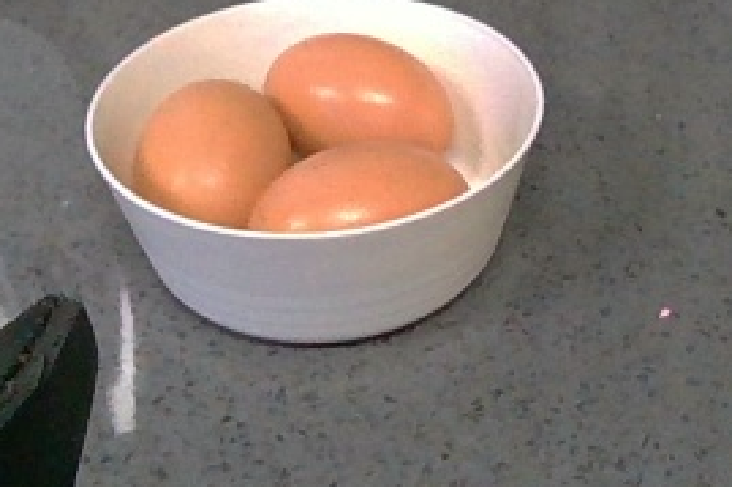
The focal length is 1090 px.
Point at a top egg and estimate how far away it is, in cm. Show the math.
Position in the image: (336, 85)
Opposite edges: (268, 92), (447, 92)
Size in the image = 447 - 268 = 179 px
Actual size ≈ 5.1 cm
Depth = focal length × actual size / size in the image = 1090 × 5.1 / 179 = 31.1 cm
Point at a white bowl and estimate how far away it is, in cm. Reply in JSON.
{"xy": [366, 281], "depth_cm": 24.9}
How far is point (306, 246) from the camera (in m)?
0.24
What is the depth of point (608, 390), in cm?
25.9
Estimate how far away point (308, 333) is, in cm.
26.3
